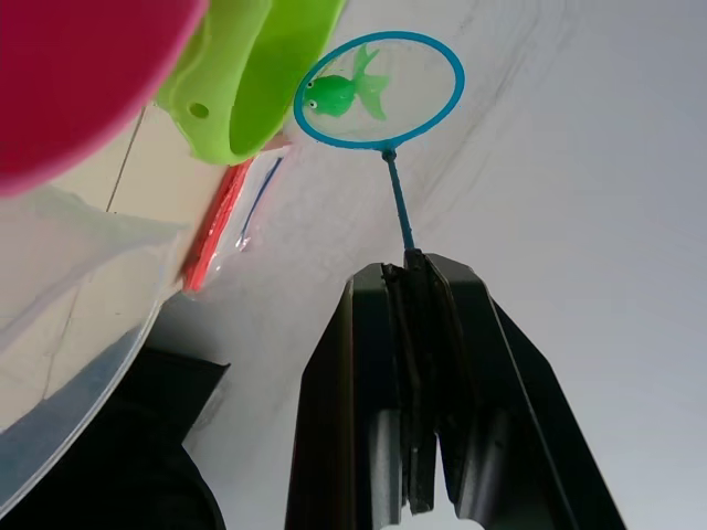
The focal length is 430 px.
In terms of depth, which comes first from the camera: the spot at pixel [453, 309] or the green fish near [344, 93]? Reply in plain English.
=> Of the two, the spot at pixel [453, 309] and the green fish near [344, 93], the one nearest the camera is the spot at pixel [453, 309].
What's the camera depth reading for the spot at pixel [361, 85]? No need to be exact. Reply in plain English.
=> The camera's distance to the spot at pixel [361, 85] comes out to 23 cm.
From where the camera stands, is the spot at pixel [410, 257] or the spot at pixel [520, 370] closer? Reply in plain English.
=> The nearer to the camera, of the spot at pixel [410, 257] and the spot at pixel [520, 370], is the spot at pixel [520, 370].
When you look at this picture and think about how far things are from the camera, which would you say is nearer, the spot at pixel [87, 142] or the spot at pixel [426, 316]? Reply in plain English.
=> Checking the spot at pixel [87, 142] against the spot at pixel [426, 316], the one with less depth is the spot at pixel [426, 316].
